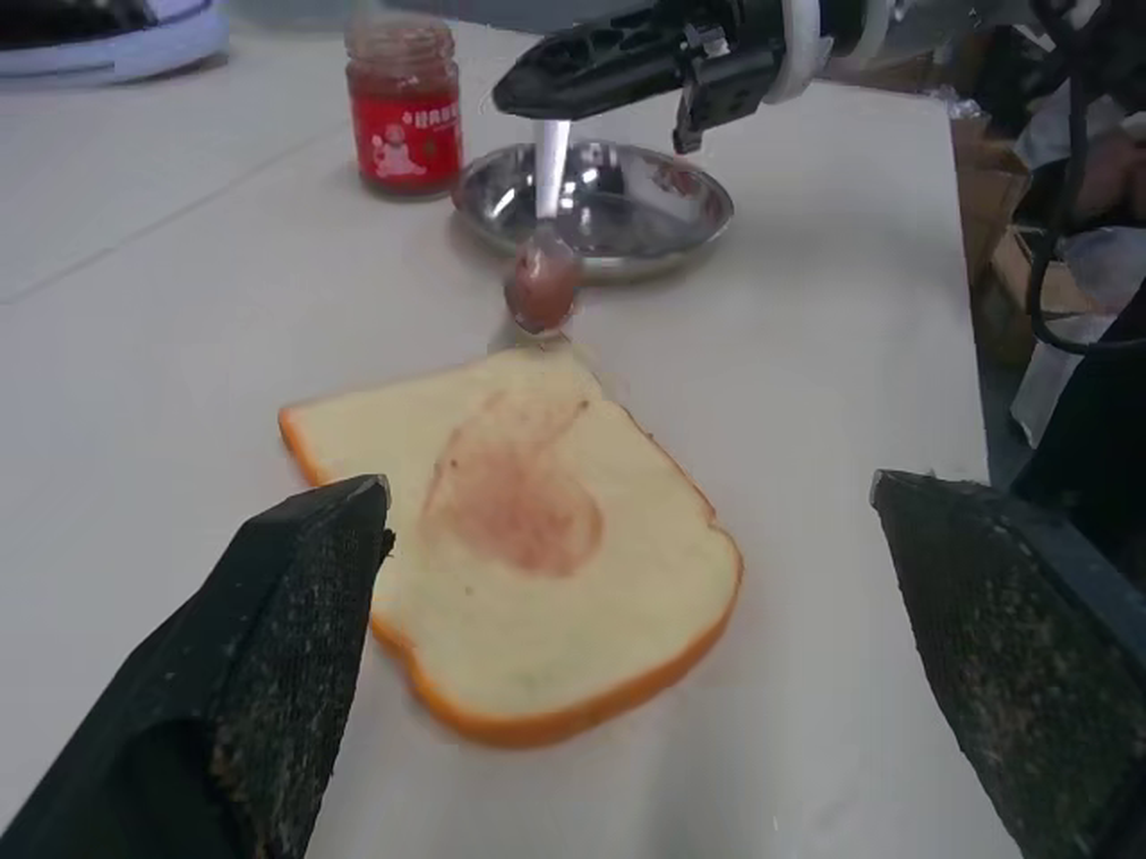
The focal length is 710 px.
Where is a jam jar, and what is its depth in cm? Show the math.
Location: (400, 70)
Opposite edges: (351, 107), (457, 101)
Size in the image = √((457 − 351)² + (107 − 101)²) = 106 px
Actual size ≈ 5.3 cm
Distance = focal length × actual size / size in the image = 710 × 5.3 / 106 = 35.5 cm
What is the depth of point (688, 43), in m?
0.246
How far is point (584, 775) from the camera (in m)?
0.165
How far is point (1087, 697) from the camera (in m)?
0.062
